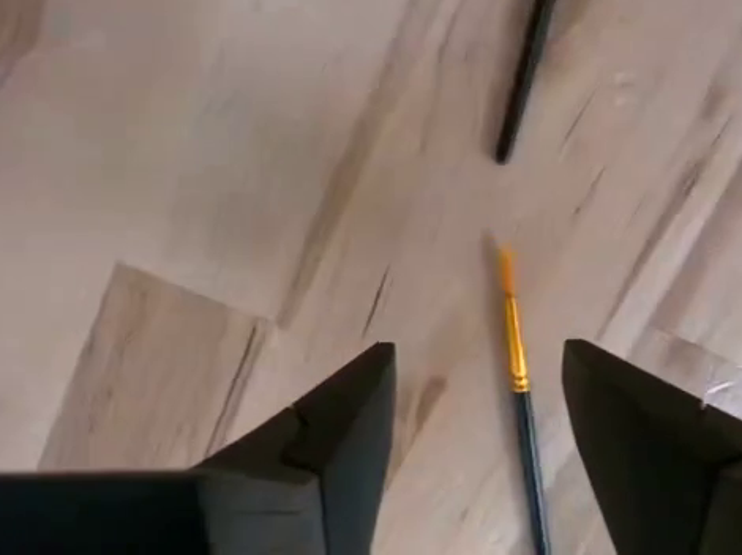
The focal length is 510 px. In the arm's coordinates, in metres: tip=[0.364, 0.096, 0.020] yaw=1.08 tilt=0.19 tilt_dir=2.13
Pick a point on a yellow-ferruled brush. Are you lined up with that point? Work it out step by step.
Yellow-ferruled brush: at (515, 347)
Going straight down, the gripper lands at: (469, 320)
Offset right in the picture ≈ 0.013 m
Offset up in the picture ≈ -0.009 m
Picture right, in the arm's axes = (cos(yaw), sin(yaw)) = (cos(1.08), sin(1.08)) = (0.471, 0.882)
Picture up, in the arm's axes = (-sin(yaw), cos(yaw)) = (-0.882, 0.471)
Move = offset right × picture right + offset up × picture up = 0.013 × (0.471, 0.882) + (-0.009) × (-0.882, 0.471) = (0.014, 0.007) m
Target = tip + move = (0.364, 0.096) + (0.014, 0.007) = (0.378, 0.103) m
Distance to move = √(0.014² + 0.007²) = 0.016 m
Lined up (within 0.02 m)? 0.016 < 0.02, so yes
